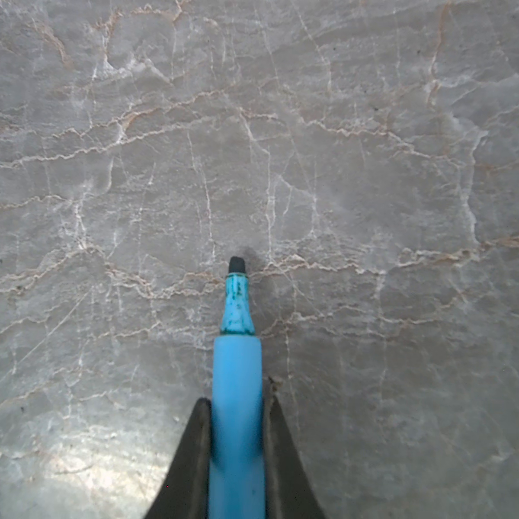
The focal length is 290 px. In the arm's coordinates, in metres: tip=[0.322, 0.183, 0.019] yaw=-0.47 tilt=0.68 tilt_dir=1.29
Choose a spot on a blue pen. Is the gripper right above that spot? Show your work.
Blue pen: pixel (237, 467)
Spot straight below the gripper: (231, 416)
Offset right in the picture ~ 0.003 m
Offset up in the picture ~ -0.008 m
Picture right, in the arm's axes = (cos(yaw), sin(yaw)) = (cos(-0.47), sin(-0.47)) = (0.892, -0.453)
Picture up, in the arm's axes = (-sin(yaw), cos(yaw)) = (0.453, 0.892)
Move = offset right * picture right + offset up * picture up = 0.003 * (0.892, -0.453) + (-0.008) * (0.453, 0.892) = (-0.001, -0.008) m
Goal = tip + move = (0.322, 0.183) + (-0.001, -0.008) = (0.321, 0.175) m
Distance to move = sqrt((-0.001)**2 + (-0.008)**2) = 0.008 m
Lined up (within 0.02 m)? 0.008 < 0.02, so yes
